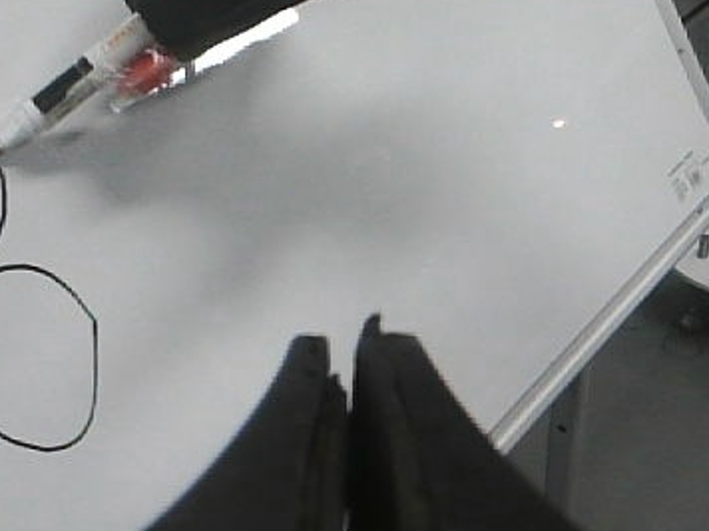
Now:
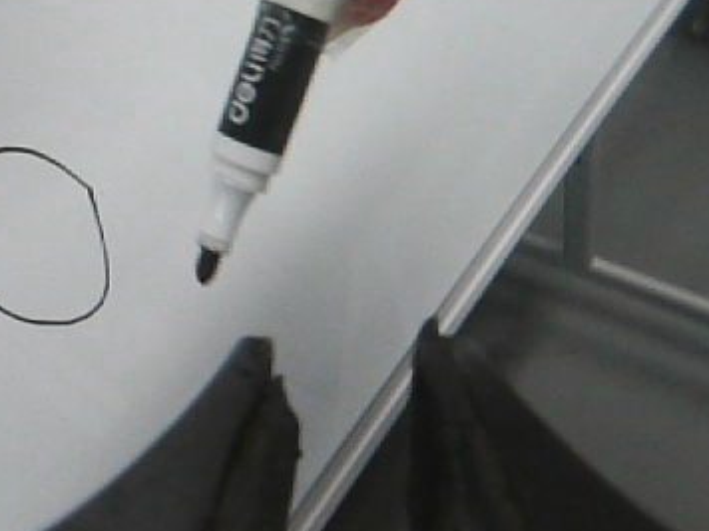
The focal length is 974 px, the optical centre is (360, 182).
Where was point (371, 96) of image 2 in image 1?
[373, 283]
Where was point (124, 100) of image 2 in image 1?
[143, 242]
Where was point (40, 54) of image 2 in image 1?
[76, 186]
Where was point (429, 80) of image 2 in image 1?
[429, 280]
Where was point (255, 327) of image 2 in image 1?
hidden
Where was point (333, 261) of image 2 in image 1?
hidden
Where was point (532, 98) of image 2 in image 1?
[525, 319]
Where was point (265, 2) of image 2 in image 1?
moved
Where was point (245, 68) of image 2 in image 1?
moved
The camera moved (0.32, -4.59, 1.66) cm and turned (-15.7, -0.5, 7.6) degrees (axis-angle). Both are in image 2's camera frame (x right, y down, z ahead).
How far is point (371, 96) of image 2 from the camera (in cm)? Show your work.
Same point in image 1: (373, 283)
Lens distortion: small
With the camera's turn undone = (373, 283) rotated by (15.7, 0.5, -7.6) degrees = (377, 12)
Shift in y = 12 − 96 = -84 px
Pixels from centre = 12 − 182 = -170 px
Depth = (focal length × move down − pixels from centre × move ahead) / shift = (974 × (-4.59) − (-170) × 1.66) / (-84) = (-4470.66 − (-282.2)) / (-84) = -4188.46 / (-84) = 49.9 cm
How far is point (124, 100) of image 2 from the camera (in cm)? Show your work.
Same point in image 1: (143, 242)
Lens distortion: small
With the camera's turn undone = (143, 242) rotated by (15.7, 0.5, -7.6) degrees = (140, 1)
Shift in y = 1 − 100 = -99 px
Pixels from centre = 1 − 182 = -181 px
Depth = (focal length × move down − pixels from centre × move ahead) / shift = (974 × (-4.59) − (-181) × 1.66) / (-99) = (-4470.66 − (-300.46)) / (-99) = -4170.2 / (-99) = 42.1 cm
